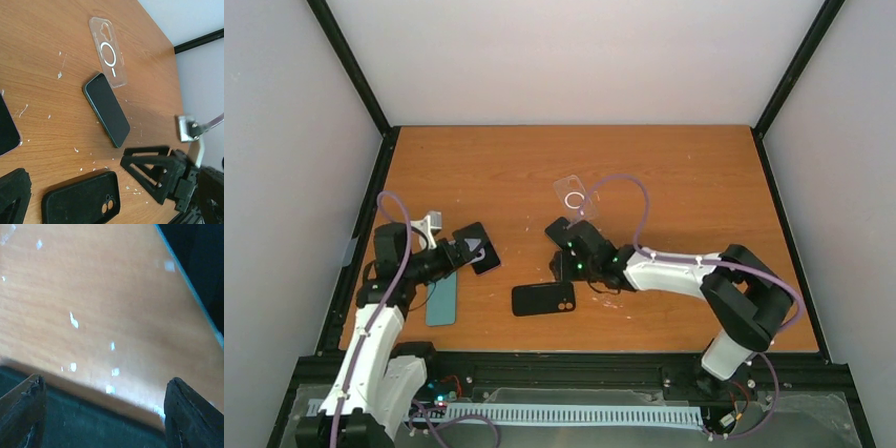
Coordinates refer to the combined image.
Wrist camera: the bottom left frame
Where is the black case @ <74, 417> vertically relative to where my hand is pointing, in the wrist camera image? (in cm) 6.2cm down.
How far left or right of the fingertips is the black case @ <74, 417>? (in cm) 2.1cm left.
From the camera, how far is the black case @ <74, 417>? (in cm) 15.2cm.
